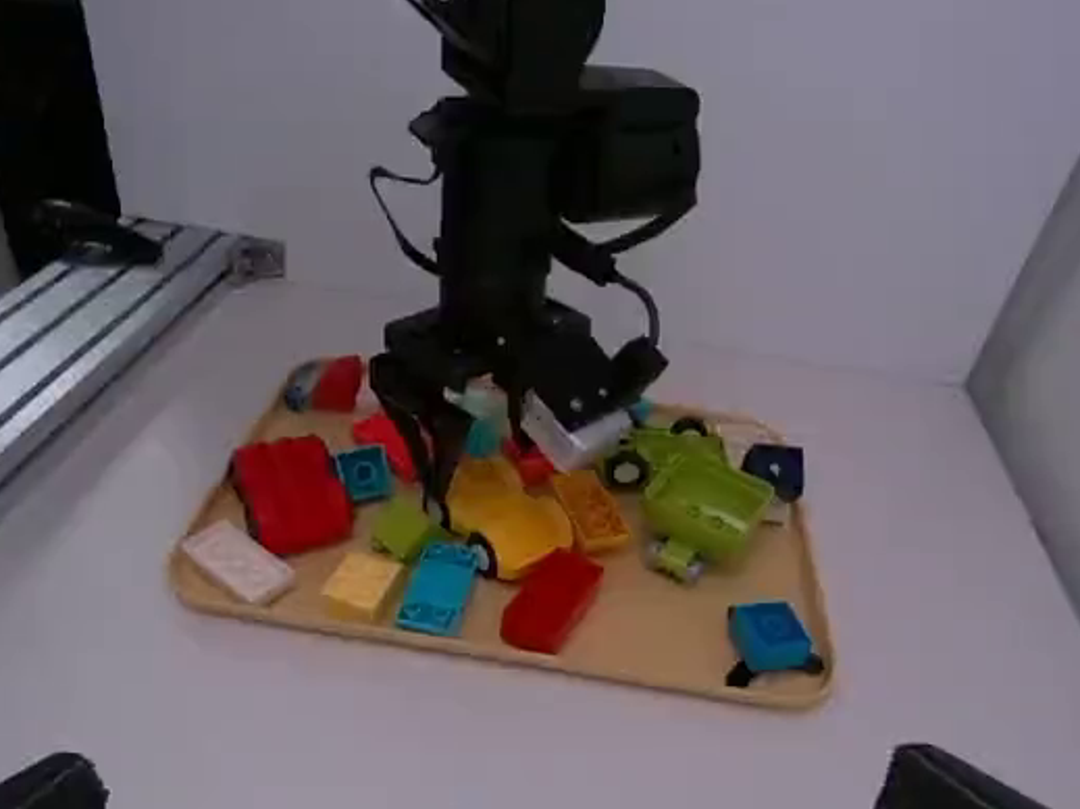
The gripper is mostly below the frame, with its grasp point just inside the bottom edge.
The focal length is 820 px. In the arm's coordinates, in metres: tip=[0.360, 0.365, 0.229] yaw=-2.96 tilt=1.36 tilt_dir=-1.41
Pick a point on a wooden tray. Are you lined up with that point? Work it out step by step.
Wooden tray: at (654, 662)
Going straight down, the gripper lands: below the image
Gap right in the image: about 0.113 m
Gap up in the image: about 0.243 m
Image right, in the arm's axes = (cos(yaw), sin(yaw)) = (cos(-2.96), sin(-2.96)) = (-0.984, -0.181)
Image up, in the arm's axes = (-sin(yaw), cos(yaw)) = (0.181, -0.984)
Move = gap right * image right + gap up * image up = 0.113 * (-0.984, -0.181) + 0.243 * (0.181, -0.984) = (-0.067, -0.260) m
Target = tip + move = (0.360, 0.365) + (-0.067, -0.260) = (0.293, 0.105) m
Distance to move = sqrt((-0.067)^2 + (-0.260)^2) = 0.268 m
Lined up (within 0.02 m)? 0.268 >= 0.02, so no
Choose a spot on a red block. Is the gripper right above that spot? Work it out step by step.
Red block: at (550, 599)
Going straight down, the gripper lands: below the image
Gap right in the image: about 0.053 m
Gap up in the image: about 0.264 m
Image right, in the arm's axes = (cos(yaw), sin(yaw)) = (cos(-2.96), sin(-2.96)) = (-0.984, -0.181)
Image up, in the arm's axes = (-sin(yaw), cos(yaw)) = (0.181, -0.984)
Move = gap right * image right + gap up * image up = 0.053 * (-0.984, -0.181) + 0.264 * (0.181, -0.984) = (-0.004, -0.269) m
Target = tip + move = (0.360, 0.365) + (-0.004, -0.269) = (0.356, 0.096) m
Distance to move = sqrt((-0.004)^2 + (-0.269)^2) = 0.269 m
Lined up (within 0.02 m)? 0.269 >= 0.02, so no
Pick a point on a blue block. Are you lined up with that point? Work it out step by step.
Blue block: at (440, 587)
Going straight down, the gripper lands: below the image
Gap right in the image: about -0.007 m
Gap up in the image: about 0.271 m
Image right, in the arm's axes = (cos(yaw), sin(yaw)) = (cos(-2.96), sin(-2.96)) = (-0.984, -0.181)
Image up, in the arm's axes = (-sin(yaw), cos(yaw)) = (0.181, -0.984)
Move = gap right * image right + gap up * image up = -0.007 * (-0.984, -0.181) + 0.271 * (0.181, -0.984) = (0.056, -0.265) m
Target = tip + move = (0.360, 0.365) + (0.056, -0.265) = (0.416, 0.100) m
Distance to move = sqrt(0.056^2 + (-0.265)^2) = 0.271 m
Lined up (within 0.02 m)? 0.271 >= 0.02, so no
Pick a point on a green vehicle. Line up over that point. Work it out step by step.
Green vehicle: at (706, 506)
Going straight down, the gripper lands: below the image
Gap right in the image: about 0.151 m
Gap up in the image: about 0.334 m
Image right, in the arm's axes = (cos(yaw), sin(yaw)) = (cos(-2.96), sin(-2.96)) = (-0.984, -0.181)
Image up, in the arm's axes = (-sin(yaw), cos(yaw)) = (0.181, -0.984)
Move = gap right * image right + gap up * image up = 0.151 * (-0.984, -0.181) + 0.334 * (0.181, -0.984) = (-0.088, -0.356) m
Target = tip + move = (0.360, 0.365) + (-0.088, -0.356) = (0.272, 0.009) m
Distance to move = sqrt((-0.088)^2 + (-0.356)^2) = 0.367 m
Lined up to begin with (within 0.02 m)? 0.367 >= 0.02, so no
